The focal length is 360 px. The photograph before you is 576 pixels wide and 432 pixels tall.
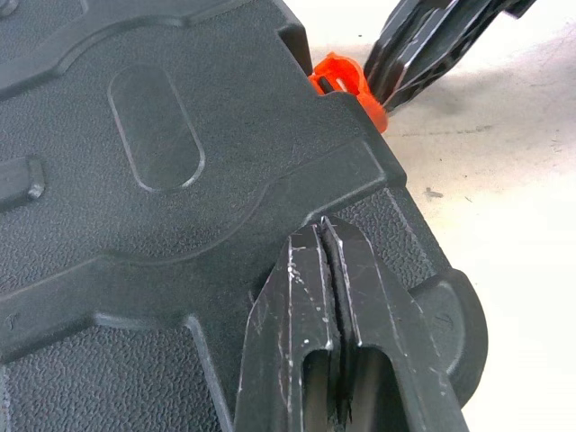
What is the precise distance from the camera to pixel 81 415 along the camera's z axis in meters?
0.078

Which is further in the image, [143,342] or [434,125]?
[434,125]

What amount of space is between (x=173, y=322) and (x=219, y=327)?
1.2 centimetres

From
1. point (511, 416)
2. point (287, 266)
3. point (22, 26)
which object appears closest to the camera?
point (287, 266)

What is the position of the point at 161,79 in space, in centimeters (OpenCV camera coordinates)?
(-4.3, -4.6, 11.9)

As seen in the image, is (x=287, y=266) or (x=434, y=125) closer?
(x=287, y=266)

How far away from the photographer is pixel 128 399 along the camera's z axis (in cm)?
7.9

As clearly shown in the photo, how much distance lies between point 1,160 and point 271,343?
4.19 inches

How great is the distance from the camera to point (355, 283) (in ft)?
0.222

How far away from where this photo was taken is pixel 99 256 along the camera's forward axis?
0.302ft

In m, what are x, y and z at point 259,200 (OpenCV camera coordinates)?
(-0.008, -0.005, 0.099)

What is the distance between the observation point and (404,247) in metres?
0.092

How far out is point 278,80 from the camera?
0.117 meters

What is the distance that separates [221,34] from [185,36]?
1.3 cm

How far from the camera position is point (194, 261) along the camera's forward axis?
0.091 metres

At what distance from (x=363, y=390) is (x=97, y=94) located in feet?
0.393

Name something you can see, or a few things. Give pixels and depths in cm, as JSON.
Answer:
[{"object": "latch", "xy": [346, 83], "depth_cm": 14.0}]

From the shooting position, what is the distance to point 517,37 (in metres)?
0.171
